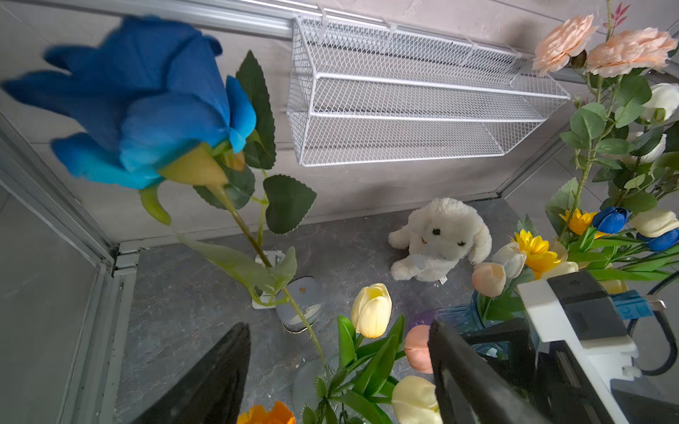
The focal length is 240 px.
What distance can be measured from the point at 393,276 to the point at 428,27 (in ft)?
1.541

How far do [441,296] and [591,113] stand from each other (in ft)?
1.410

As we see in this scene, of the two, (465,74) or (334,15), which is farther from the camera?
(465,74)

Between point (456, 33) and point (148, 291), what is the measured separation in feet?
2.250

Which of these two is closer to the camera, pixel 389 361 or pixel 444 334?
pixel 444 334

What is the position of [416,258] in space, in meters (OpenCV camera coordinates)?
(0.174, 0.116, 0.532)

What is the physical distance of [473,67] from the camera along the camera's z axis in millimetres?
417

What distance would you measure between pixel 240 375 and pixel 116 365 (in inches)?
18.27

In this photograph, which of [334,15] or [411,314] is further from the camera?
[411,314]

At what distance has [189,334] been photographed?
42.0 centimetres

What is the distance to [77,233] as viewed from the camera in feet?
1.370

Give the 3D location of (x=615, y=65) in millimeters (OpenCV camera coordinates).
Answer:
(365, -169, 311)

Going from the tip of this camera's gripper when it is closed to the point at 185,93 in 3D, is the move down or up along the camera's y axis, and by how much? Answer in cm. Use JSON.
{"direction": "up", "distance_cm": 8.2}

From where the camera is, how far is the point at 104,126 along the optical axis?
0.229 ft

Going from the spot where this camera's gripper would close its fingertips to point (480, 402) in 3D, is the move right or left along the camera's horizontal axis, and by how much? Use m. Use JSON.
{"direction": "right", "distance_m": 0.038}

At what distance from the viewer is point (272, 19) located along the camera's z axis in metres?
0.276

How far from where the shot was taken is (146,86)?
0.070m

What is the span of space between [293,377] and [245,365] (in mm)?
405

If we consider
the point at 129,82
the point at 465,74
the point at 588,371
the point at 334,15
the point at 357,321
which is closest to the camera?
the point at 129,82

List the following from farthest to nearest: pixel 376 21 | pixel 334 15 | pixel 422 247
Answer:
pixel 422 247
pixel 376 21
pixel 334 15

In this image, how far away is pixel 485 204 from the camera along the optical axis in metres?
0.835

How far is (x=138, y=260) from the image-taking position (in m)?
0.470

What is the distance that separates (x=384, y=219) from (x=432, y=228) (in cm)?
22.1

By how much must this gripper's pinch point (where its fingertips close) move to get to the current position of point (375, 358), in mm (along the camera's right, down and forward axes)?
(35, 87, 130)

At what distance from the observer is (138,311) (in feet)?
1.385

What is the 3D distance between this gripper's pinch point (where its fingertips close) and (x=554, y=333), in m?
0.144

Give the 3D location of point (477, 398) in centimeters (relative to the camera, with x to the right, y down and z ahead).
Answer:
(3.8, 5.0, 6.5)
